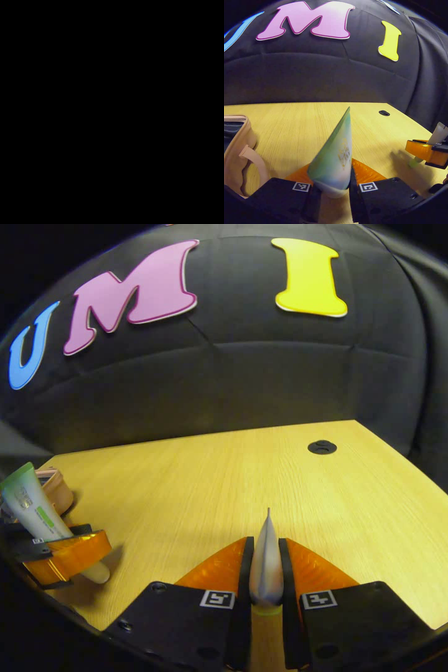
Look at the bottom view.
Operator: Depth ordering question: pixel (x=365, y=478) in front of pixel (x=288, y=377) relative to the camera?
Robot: yes
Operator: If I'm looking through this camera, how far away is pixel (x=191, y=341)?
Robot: 13.9 inches
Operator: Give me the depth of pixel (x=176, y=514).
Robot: 9.9 inches
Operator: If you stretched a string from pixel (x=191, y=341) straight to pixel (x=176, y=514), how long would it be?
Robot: 14.2 inches
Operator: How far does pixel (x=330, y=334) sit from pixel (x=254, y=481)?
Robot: 15.0 inches
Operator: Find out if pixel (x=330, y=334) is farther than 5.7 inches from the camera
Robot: yes
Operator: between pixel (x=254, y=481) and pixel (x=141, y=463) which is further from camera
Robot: pixel (x=141, y=463)
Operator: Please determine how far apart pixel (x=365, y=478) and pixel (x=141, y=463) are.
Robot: 16.9 inches
